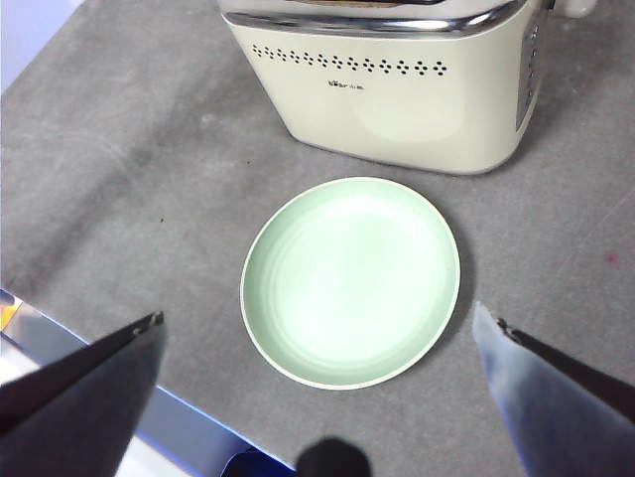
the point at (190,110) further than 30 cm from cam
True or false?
true
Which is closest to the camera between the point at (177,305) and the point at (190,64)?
the point at (177,305)
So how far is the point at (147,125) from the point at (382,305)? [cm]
42.4 cm
